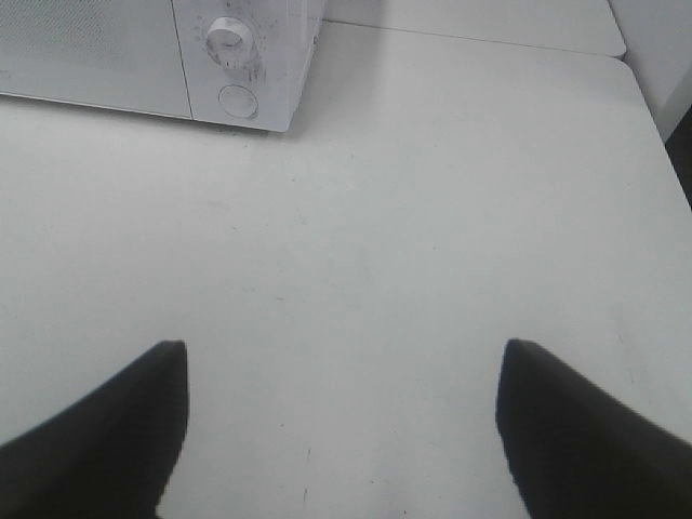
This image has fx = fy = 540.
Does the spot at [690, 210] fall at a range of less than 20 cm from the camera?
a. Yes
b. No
b. No
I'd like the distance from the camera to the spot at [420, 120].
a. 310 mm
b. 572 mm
b. 572 mm
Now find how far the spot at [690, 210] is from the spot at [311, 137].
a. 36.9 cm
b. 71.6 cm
a. 36.9 cm
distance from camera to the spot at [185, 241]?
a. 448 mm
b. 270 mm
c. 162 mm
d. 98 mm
a. 448 mm
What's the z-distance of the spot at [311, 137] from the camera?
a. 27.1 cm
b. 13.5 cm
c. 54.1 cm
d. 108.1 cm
c. 54.1 cm
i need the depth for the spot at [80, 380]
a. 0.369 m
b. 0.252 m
a. 0.369 m
